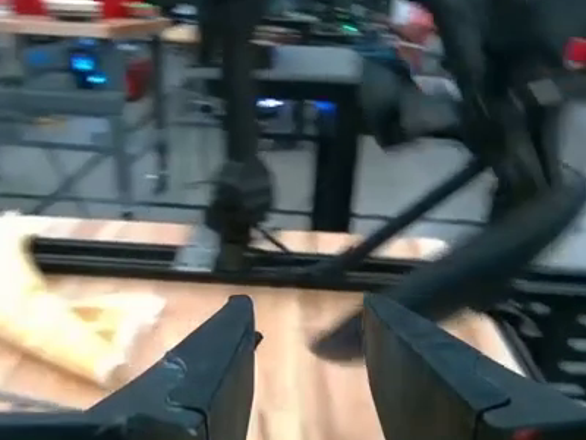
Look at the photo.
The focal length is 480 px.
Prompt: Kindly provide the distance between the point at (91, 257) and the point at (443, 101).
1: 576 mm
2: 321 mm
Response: 1

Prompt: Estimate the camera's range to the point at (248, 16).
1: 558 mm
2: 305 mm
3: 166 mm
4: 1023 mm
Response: 1

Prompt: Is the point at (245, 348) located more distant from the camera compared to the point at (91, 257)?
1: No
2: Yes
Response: 1

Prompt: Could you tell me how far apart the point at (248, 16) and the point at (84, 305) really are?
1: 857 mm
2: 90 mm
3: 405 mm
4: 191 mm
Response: 3

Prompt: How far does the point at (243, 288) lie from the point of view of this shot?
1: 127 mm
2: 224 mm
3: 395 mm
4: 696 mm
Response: 4

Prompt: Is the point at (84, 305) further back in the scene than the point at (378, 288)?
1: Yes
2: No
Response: 2

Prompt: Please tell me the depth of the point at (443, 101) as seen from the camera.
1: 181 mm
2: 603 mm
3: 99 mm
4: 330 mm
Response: 4

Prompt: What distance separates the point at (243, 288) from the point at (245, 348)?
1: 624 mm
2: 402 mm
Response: 1

